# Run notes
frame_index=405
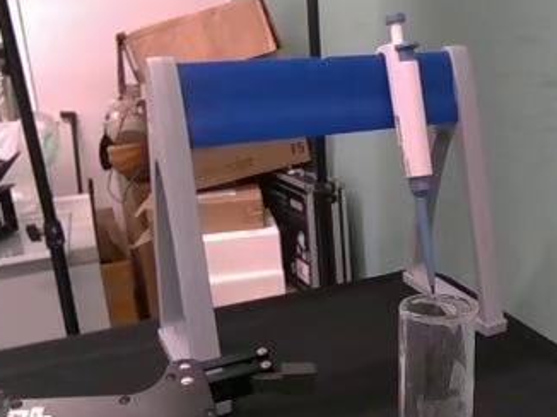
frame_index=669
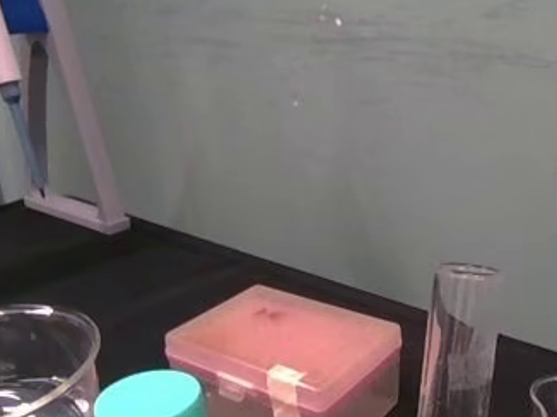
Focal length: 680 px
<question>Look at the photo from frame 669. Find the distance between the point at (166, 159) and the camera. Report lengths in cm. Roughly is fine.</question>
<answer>121</answer>
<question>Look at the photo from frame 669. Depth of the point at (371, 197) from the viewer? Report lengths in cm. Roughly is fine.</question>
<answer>90</answer>
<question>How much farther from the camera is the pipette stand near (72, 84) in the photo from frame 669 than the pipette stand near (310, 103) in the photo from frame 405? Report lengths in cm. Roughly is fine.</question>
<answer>14</answer>
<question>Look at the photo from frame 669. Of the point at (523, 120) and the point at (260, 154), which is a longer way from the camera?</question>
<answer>point at (260, 154)</answer>
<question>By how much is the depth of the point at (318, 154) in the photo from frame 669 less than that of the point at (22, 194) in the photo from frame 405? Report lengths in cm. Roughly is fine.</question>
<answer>44</answer>
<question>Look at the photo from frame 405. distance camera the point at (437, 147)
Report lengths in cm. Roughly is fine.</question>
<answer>68</answer>
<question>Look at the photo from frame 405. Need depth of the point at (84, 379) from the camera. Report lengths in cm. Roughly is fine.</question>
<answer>63</answer>
